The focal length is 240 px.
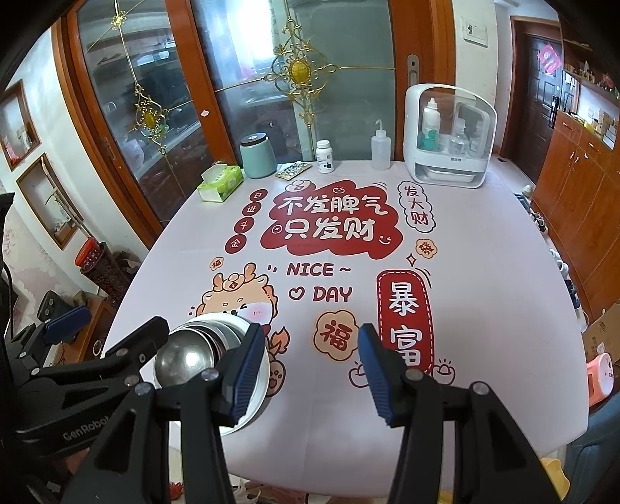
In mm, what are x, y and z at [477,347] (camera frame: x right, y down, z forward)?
(285, 137, 314)

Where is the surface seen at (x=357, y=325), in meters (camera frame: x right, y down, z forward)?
(0.076, 0.098, 0.382)

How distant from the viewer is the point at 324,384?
32.9 cm

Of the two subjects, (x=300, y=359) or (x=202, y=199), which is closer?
(x=300, y=359)

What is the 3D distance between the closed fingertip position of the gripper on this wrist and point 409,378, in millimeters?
65

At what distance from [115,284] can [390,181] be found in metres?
1.61

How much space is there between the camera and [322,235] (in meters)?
0.53

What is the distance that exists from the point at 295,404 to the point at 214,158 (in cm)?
87.7

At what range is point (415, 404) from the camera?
62 mm

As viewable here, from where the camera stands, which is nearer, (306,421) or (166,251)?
(306,421)

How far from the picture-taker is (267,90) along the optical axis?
60.8 cm

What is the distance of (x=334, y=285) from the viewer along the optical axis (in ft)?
1.44

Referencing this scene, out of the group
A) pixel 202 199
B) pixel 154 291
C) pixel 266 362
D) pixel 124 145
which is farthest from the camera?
pixel 124 145

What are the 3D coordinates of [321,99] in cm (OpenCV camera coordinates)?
(3.1, -53.8, 62.3)

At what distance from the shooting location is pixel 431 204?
550 millimetres

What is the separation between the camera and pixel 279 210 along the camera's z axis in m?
0.61

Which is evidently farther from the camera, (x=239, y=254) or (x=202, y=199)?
(x=202, y=199)

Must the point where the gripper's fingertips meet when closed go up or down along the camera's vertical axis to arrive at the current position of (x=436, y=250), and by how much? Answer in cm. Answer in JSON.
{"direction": "up", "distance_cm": 7.2}

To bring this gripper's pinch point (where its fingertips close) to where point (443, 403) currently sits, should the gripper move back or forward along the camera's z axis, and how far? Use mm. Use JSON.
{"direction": "back", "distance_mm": 67}

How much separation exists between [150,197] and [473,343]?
148.7 centimetres

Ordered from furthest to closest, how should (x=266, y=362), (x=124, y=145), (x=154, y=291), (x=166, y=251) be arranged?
(x=124, y=145) > (x=166, y=251) > (x=154, y=291) > (x=266, y=362)

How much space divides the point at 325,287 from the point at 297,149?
1.904 ft

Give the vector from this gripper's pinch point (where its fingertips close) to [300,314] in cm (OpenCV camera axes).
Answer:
(-2.0, 4.7, 28.2)

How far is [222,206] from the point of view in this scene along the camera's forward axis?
2.203 feet

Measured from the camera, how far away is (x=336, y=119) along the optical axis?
0.68 m

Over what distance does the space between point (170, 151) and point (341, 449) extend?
1180 mm

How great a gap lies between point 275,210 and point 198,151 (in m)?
0.56
